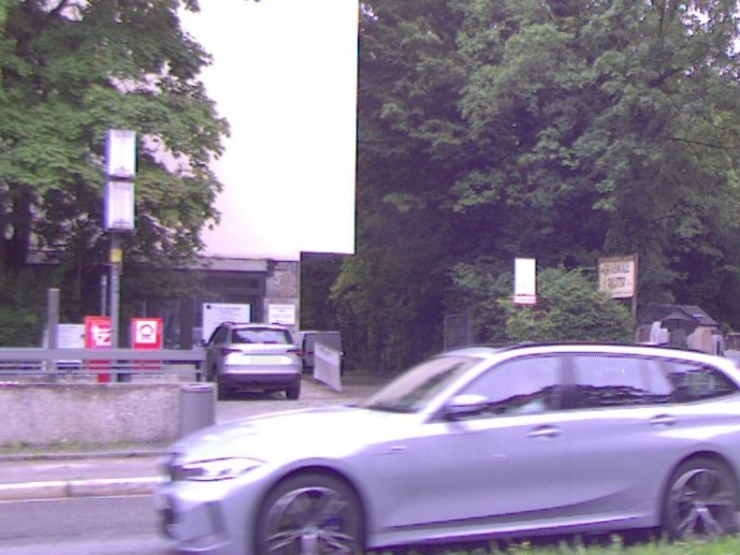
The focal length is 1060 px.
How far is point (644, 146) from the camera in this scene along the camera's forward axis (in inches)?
961

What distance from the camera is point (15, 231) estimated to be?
22431 mm

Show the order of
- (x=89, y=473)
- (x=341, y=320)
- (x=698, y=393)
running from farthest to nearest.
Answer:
(x=341, y=320), (x=89, y=473), (x=698, y=393)

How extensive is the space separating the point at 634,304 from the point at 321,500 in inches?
883

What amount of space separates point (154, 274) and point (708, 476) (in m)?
16.5

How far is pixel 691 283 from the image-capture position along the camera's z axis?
36024mm

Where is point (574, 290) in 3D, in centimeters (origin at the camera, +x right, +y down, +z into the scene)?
(476, 28, 2409)

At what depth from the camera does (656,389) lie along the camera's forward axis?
8743 millimetres

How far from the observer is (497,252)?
97.1 feet

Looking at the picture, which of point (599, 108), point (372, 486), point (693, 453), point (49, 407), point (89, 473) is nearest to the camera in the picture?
point (372, 486)

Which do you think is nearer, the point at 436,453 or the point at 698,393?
the point at 436,453

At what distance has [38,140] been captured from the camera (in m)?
19.1

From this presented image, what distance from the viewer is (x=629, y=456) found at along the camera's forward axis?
7131mm

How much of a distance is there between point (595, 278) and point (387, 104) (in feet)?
25.3

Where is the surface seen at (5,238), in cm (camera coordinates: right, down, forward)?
(-707, -72, 2246)

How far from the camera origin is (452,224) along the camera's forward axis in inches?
1289

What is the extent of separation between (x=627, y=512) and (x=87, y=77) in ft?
50.7

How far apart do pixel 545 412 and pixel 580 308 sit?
1843 cm

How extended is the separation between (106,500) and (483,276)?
2017 centimetres

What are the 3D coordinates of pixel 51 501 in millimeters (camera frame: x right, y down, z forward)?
(-2858, 1992, 10187)

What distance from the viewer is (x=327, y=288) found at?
159ft

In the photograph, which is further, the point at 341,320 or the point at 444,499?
the point at 341,320
